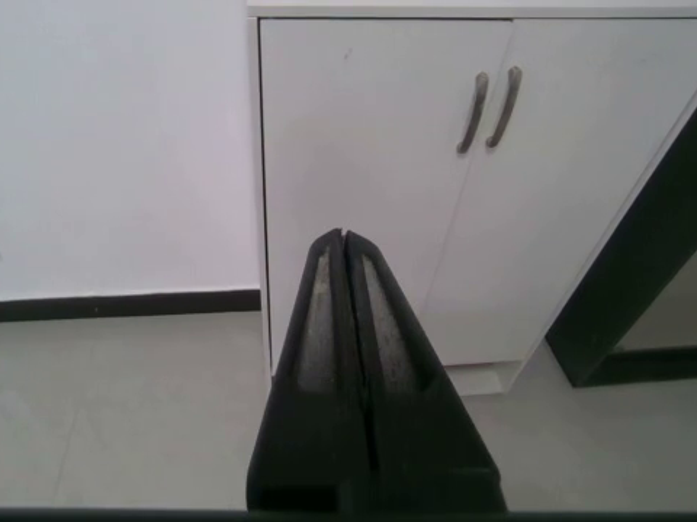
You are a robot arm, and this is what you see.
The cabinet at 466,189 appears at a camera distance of 0.695 m.
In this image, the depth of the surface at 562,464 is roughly 1.104 m.
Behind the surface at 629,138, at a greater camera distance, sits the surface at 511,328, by 0.304 m.
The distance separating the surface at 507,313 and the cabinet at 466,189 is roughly 0.354 m.
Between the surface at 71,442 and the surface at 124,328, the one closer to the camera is the surface at 71,442.
